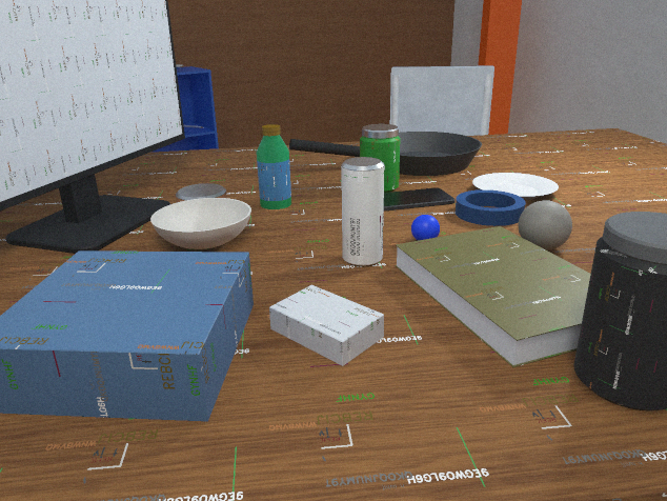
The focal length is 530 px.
| depth at the box near (118, 337) | 43.1 cm. |
| point (426, 145)-the monitor near (26, 76) closer to camera | The monitor near (26, 76). |
| proximity winner the can near (362, 211) vs the plate near (517, 184) | The can. |
